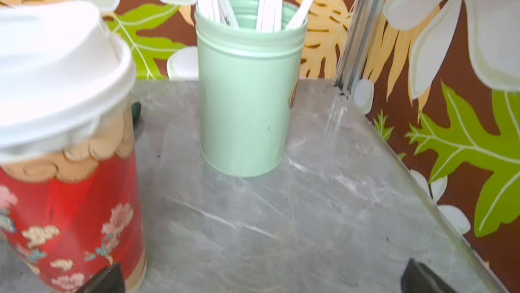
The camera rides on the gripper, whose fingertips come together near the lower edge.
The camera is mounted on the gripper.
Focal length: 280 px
(1) fingertips to the white-lidded cup at (30, 141) under 4 cm? Answer yes or no.
Solution: no
